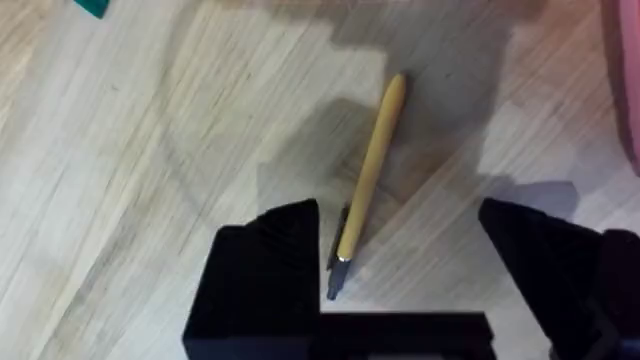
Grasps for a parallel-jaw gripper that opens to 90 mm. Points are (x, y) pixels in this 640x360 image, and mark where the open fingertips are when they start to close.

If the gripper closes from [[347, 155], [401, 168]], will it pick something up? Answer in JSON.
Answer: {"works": true}

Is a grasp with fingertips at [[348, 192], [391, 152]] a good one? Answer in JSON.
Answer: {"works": false, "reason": "slips"}

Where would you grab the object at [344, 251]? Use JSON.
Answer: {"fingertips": [[344, 183], [384, 194]]}

